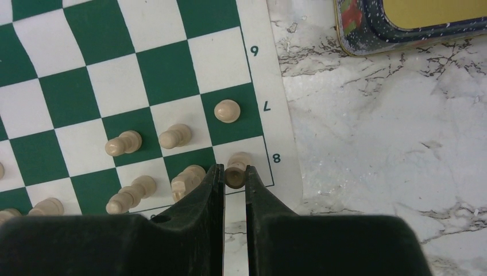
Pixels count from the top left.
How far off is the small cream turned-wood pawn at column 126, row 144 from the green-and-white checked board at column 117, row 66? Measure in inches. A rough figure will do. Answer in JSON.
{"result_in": 2}
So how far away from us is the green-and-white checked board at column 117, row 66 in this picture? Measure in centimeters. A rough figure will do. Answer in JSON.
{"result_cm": 17}
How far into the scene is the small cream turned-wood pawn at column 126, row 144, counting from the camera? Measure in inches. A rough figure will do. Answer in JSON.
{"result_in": 6}
